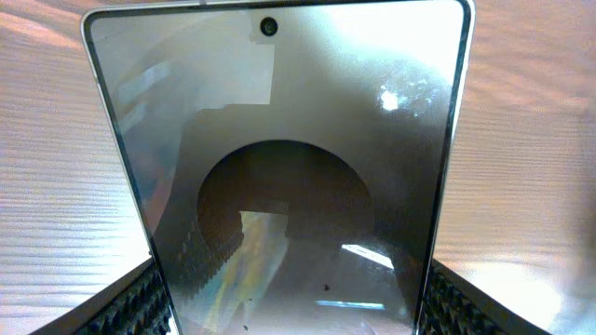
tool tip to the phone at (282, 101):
5.6 cm
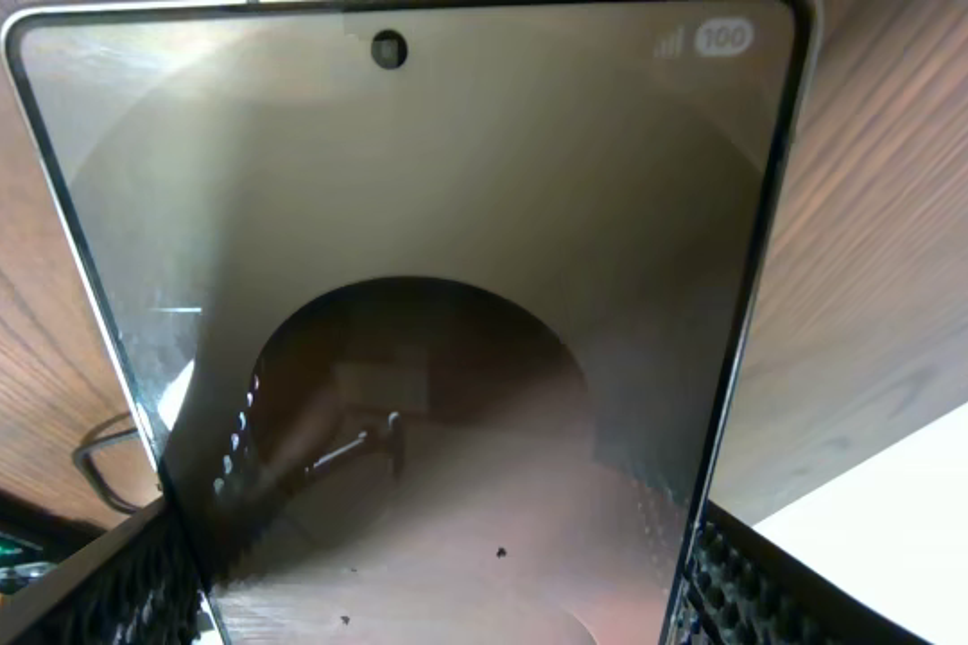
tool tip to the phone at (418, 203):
5.6 cm
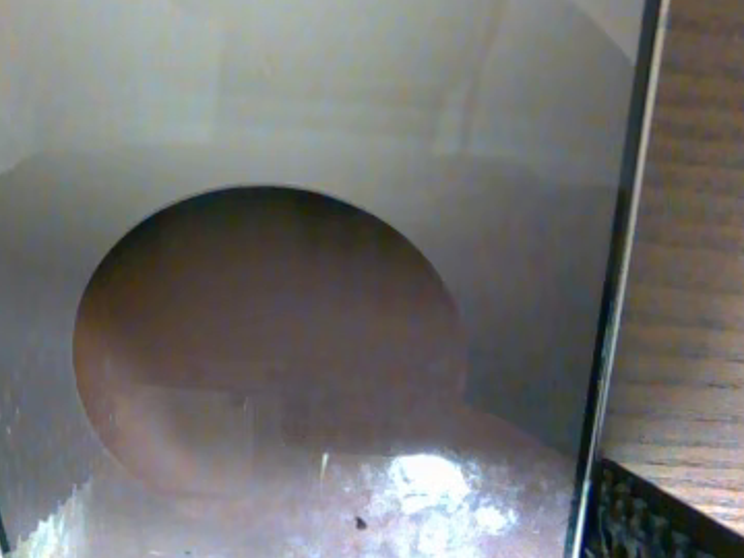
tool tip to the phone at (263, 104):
5.6 cm
